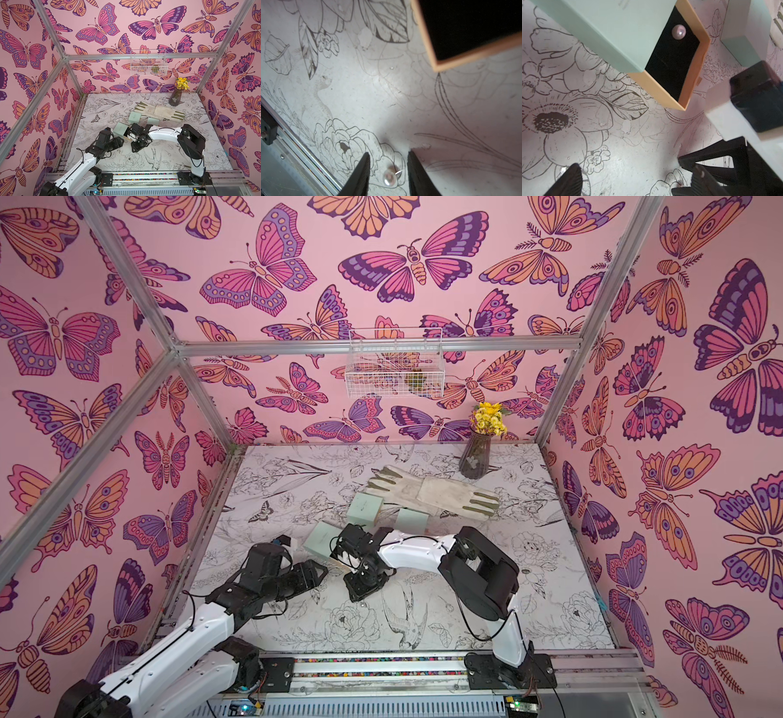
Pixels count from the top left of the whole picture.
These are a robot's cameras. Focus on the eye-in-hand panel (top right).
- the mint-green drawer-style jewelry box at pixel column 604, row 4 left/right of gripper: Left
- the mint-green drawer-style jewelry box at pixel column 604, row 4 up/down offset (gripper frame): Up by 0.08m
- the mint-green drawer-style jewelry box at pixel column 604, row 4 forward distance from tips along the tool axis: 0.06m
